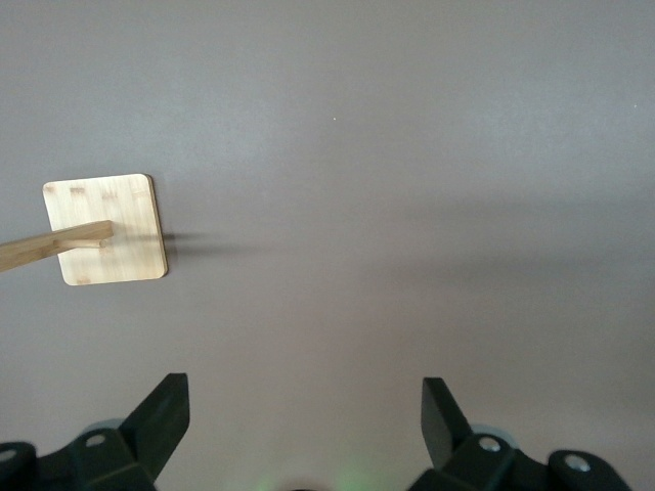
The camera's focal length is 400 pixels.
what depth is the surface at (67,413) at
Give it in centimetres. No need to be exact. ~67 cm
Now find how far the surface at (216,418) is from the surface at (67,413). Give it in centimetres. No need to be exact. ~25 cm
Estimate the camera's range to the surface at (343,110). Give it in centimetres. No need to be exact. ~57 cm
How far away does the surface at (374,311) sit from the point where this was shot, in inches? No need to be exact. ~25 in
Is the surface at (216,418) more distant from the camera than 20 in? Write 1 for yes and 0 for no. 1
